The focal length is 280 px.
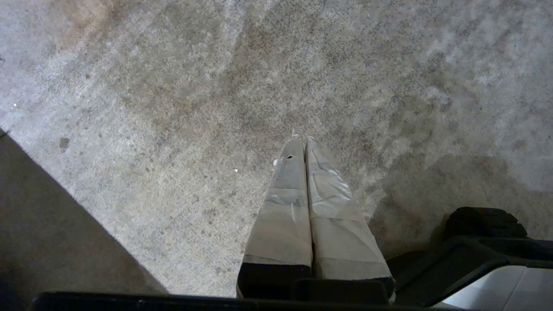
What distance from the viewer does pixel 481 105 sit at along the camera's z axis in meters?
0.51

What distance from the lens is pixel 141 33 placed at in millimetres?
511

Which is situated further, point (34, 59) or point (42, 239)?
point (42, 239)

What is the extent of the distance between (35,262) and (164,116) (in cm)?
41.6

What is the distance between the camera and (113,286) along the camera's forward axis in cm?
58.0

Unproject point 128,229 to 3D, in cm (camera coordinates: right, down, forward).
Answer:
(-30.0, 14.0, 56.3)

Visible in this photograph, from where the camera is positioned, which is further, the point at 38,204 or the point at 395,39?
the point at 38,204

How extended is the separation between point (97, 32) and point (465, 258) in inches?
26.83

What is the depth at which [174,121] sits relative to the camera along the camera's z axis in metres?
0.53

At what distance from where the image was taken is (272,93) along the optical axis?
51.8 cm

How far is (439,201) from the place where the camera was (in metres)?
0.54

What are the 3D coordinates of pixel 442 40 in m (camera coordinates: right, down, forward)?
(0.298, -0.216, 0.497)

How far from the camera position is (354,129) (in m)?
0.52

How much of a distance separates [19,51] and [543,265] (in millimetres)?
857

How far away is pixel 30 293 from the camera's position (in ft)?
1.92

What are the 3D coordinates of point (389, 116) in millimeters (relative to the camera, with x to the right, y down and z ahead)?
(210, -82, 518)

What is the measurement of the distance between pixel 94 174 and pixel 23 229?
19.5 cm

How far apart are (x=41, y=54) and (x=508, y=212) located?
943mm

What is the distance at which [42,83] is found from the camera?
0.53 m

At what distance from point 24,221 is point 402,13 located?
836 mm
